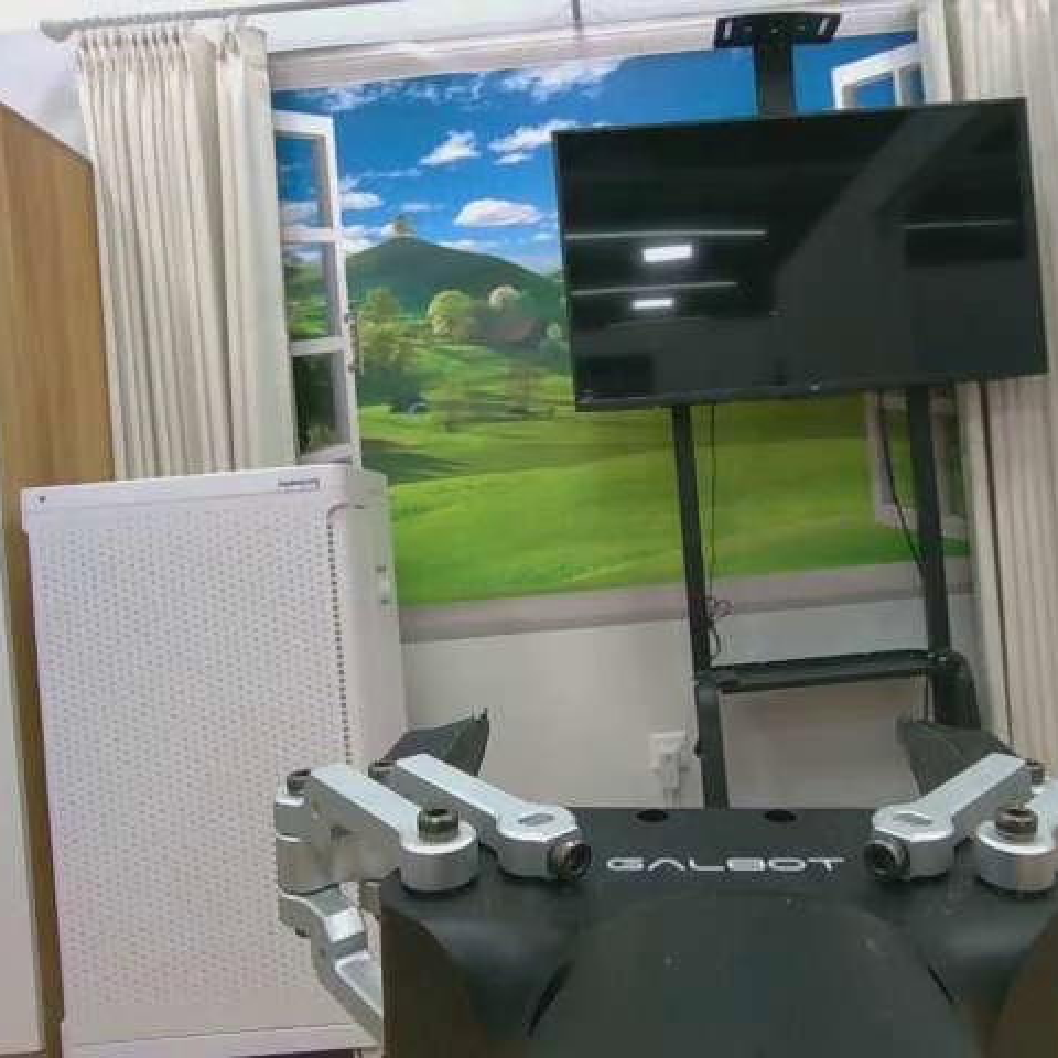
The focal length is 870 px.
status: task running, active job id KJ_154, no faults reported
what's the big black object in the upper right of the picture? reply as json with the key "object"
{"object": "tv"}
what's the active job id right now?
the active job id is KJ_154.
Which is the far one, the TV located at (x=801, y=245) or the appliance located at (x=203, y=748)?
TV
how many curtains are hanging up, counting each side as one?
there are two curtains, one on each side.
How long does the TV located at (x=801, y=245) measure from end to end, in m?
0.94
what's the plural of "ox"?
oxen
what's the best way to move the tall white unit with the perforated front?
keep it upright and hold it firmly by the sides, without pushing on the perforated panel.
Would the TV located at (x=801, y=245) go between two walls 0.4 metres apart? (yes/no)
no
